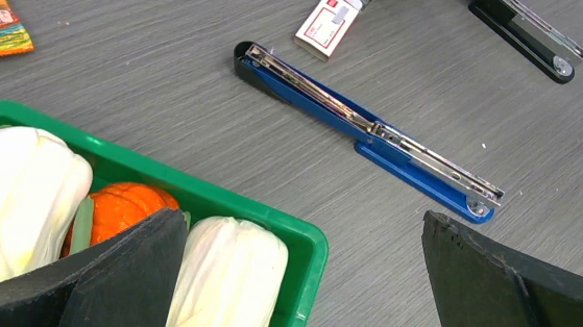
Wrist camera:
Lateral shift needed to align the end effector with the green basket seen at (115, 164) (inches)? left by 4.9in
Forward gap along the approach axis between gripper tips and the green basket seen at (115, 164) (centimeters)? 9.4cm
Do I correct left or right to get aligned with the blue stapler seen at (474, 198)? right
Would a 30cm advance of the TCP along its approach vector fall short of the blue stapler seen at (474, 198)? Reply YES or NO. NO
